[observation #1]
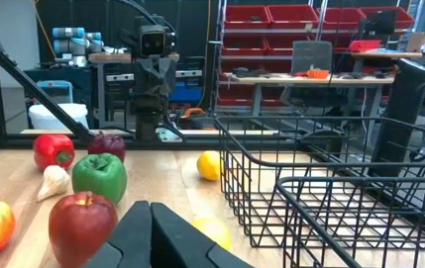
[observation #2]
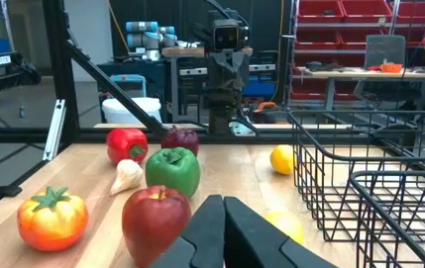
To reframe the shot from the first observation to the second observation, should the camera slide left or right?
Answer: left
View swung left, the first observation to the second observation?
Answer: yes
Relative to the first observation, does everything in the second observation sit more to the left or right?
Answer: right
